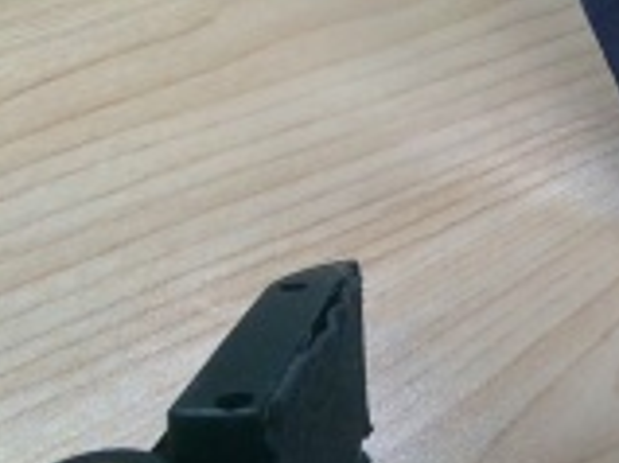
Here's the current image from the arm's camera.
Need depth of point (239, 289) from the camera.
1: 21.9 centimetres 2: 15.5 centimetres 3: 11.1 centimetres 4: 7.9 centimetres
2
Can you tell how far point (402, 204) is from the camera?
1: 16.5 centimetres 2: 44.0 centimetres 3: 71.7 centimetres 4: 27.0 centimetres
1
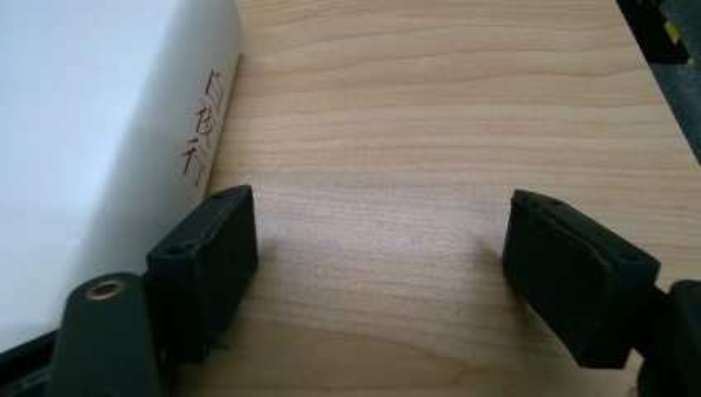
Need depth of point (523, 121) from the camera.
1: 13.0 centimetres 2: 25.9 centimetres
1
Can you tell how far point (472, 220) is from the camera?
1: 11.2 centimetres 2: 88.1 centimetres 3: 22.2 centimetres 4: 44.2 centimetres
1
